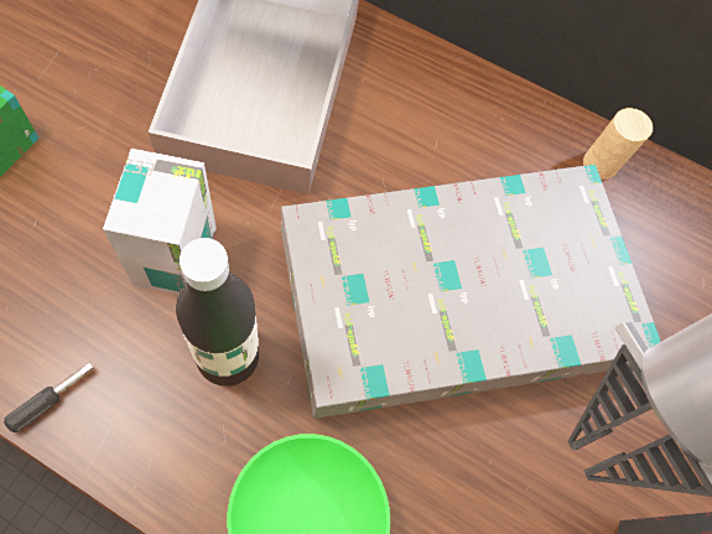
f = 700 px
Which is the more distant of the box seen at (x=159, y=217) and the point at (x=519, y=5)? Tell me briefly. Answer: The point at (x=519, y=5), by depth.
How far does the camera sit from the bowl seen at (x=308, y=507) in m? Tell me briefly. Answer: Somewhere near 0.605 metres.
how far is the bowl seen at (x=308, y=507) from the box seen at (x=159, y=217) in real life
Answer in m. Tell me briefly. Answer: Roughly 0.280 metres in a straight line.
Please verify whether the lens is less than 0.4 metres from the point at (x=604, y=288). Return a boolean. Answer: false
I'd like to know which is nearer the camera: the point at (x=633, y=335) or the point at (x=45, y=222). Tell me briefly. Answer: the point at (x=633, y=335)
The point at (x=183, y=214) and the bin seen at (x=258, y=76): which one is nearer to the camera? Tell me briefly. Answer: The point at (x=183, y=214) is closest.
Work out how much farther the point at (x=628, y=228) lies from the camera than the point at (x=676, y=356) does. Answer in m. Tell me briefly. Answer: The gap is 0.411 metres.
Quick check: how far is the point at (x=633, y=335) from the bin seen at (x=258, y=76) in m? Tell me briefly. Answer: I get 0.530 metres.
